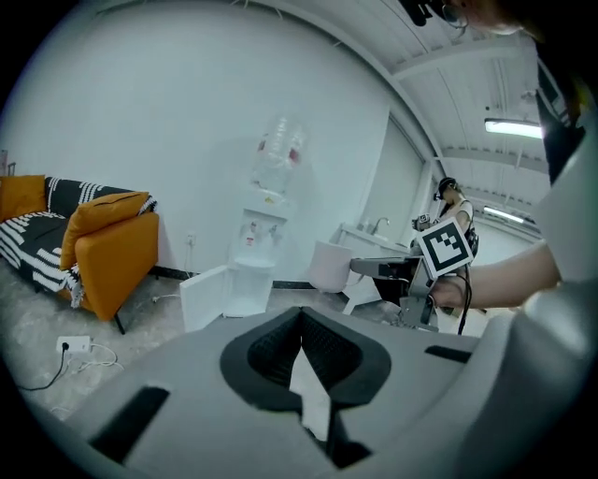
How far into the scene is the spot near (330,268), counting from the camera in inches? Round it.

10 inches.

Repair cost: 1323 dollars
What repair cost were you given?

The repair cost given is 1323 dollars.

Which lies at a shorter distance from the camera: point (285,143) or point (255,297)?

Point (285,143).

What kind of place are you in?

You are in an indoor room with white walls, a grey floor and an orange sofa.

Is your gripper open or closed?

Closed, or nearly so

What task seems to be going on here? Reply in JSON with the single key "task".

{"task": "using hand-held grippers near a water dispenser, though the exact goal is unclear"}

